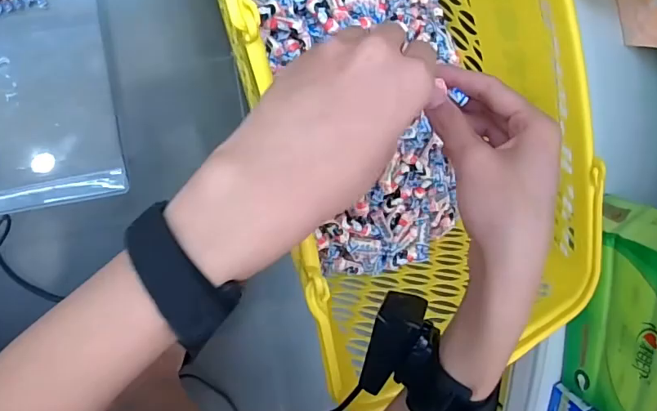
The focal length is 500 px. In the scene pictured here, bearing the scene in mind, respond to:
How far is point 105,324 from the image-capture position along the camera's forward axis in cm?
19.7

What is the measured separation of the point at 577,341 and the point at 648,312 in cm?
15.3

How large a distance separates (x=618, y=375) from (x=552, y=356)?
117 mm

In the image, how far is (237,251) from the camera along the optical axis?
0.212m

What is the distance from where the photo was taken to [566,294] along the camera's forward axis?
465 millimetres

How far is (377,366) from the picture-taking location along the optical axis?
330 millimetres

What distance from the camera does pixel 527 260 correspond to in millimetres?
265

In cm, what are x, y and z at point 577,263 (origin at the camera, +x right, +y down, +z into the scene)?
(26.4, 5.3, 47.6)

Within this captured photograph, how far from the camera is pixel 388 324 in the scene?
0.316m

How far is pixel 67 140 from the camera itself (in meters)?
0.483

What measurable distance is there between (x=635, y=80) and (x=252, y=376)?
654 millimetres

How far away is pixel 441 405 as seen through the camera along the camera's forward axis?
285 millimetres

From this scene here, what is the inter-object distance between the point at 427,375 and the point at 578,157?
0.885 ft

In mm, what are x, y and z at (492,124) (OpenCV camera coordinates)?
(118, -57, 340)

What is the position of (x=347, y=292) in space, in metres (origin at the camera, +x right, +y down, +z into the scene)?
(0.022, 0.093, 0.546)

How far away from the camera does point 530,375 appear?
650 millimetres
